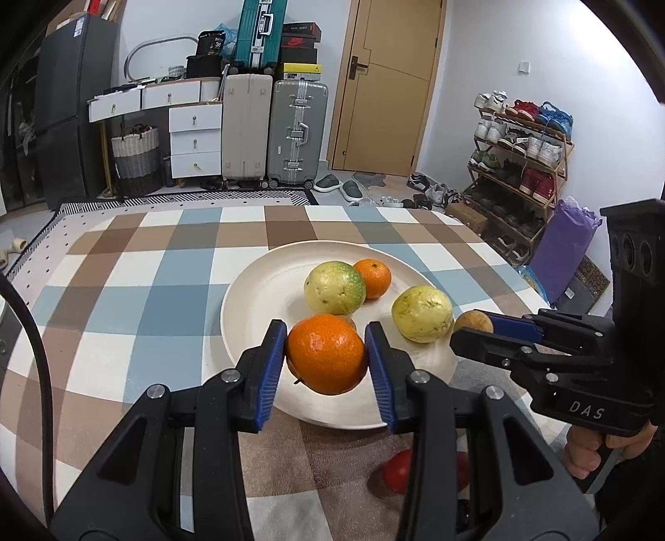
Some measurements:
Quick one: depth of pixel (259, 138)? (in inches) About 56.9 in.
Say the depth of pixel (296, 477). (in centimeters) 11.1 cm or so.
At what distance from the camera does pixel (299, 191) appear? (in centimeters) The depth is 164.6 cm.
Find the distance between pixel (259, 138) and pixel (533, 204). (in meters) About 1.765 m, straight-line.
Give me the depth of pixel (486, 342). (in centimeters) The camera is 12.0 cm from pixel (486, 342).
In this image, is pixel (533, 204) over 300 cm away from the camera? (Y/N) N.
